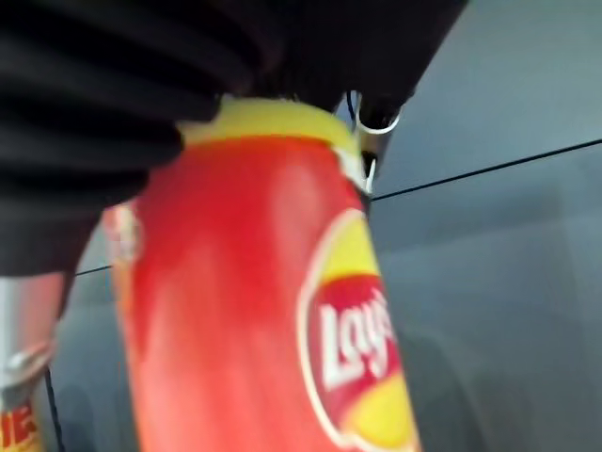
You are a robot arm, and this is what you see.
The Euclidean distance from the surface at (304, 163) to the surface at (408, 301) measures sixteen centimetres.
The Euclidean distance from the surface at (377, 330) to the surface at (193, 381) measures four centimetres.
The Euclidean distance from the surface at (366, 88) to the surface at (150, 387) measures nine centimetres.
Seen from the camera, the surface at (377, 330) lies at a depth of seven centimetres.
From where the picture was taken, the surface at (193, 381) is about six centimetres away.
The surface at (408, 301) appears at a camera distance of nineteen centimetres.
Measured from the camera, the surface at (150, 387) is six centimetres away.
